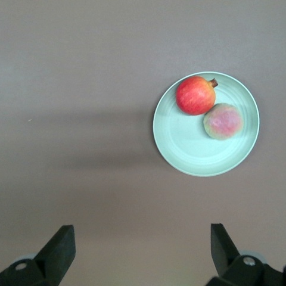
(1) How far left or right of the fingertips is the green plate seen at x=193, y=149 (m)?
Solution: 0.093 m right
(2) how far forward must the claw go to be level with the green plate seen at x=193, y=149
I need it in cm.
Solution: ~35.7 cm
